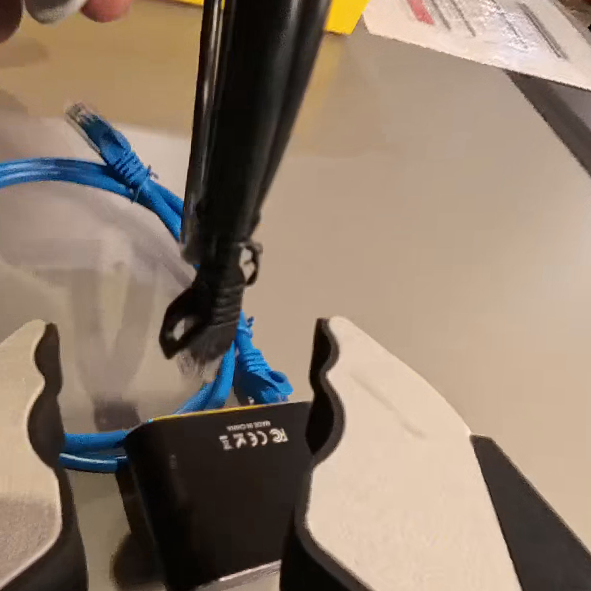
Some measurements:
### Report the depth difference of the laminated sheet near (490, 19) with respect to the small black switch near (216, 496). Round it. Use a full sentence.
Taking the small black switch near (216, 496) as the reference, the laminated sheet near (490, 19) is farther away by 48 cm.

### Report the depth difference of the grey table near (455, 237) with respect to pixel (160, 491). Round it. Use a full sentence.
Taking pixel (160, 491) as the reference, the grey table near (455, 237) is farther away by 20 cm.

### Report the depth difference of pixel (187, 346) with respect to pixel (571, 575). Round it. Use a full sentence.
Taking pixel (571, 575) as the reference, pixel (187, 346) is farther away by 5 cm.

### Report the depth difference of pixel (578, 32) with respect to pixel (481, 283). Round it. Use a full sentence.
Taking pixel (481, 283) as the reference, pixel (578, 32) is farther away by 38 cm.

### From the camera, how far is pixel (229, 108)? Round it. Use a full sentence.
Relative to the camera, pixel (229, 108) sits at a depth of 8 cm.

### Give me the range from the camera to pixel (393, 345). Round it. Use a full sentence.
Looking through the camera, pixel (393, 345) is about 27 cm away.

